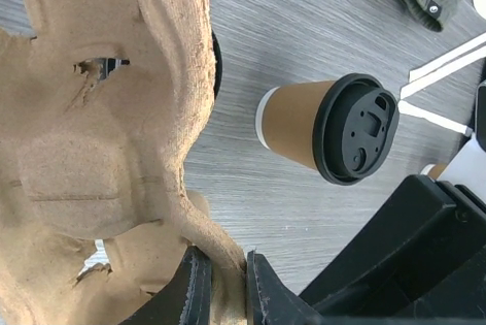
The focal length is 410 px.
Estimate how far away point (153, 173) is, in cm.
12.3
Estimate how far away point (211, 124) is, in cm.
34.5
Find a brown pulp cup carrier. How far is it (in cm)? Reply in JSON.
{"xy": [62, 162], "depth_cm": 12.0}
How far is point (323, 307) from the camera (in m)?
0.174
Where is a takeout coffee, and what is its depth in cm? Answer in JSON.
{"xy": [304, 123], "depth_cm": 31.3}
